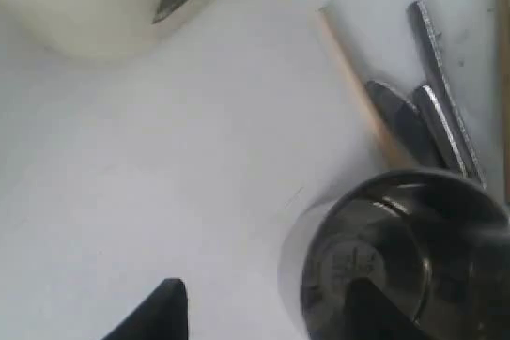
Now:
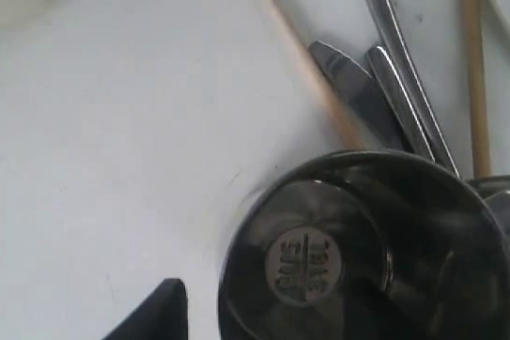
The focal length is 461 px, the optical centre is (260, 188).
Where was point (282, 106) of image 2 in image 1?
[338, 132]
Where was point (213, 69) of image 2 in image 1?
[282, 97]
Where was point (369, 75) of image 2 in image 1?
[415, 110]
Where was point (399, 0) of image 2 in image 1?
[445, 47]
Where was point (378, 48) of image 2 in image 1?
[424, 87]
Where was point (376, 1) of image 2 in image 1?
[424, 47]
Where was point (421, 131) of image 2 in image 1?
[457, 157]
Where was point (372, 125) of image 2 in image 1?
[416, 152]
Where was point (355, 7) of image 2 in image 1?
[405, 52]
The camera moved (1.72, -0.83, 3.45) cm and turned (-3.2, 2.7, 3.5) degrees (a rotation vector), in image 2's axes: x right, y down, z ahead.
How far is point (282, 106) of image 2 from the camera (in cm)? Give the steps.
Match in image 1: (338, 132)
Lens distortion: small
With the camera's turn undone = (338, 132) rotated by (3.2, -2.7, -3.5) degrees = (312, 102)
Shift in x = 312 - 282 = 30 px
Pixels from centre = 312 - 260 = 52 px
Depth = (focal length * move right - pixels from centre * move ahead) / shift = (461 * 1.72 - 52 * 3.45) / 30 = (792.92 - 179.4) / 30 = 613.52 / 30 = 20.5 cm
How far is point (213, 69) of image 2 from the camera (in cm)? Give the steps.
Match in image 1: (282, 97)
Lens distortion: small
With the camera's turn undone = (282, 97) rotated by (3.2, -2.7, -3.5) degrees = (254, 69)
Shift in x = 254 - 213 = 41 px
Pixels from centre = 254 - 260 = -6 px
Depth = (focal length * move right - pixels from centre * move ahead) / shift = (461 * 1.72 - (-6) * 3.45) / 41 = (792.92 - (-20.7)) / 41 = 813.62 / 41 = 19.8 cm
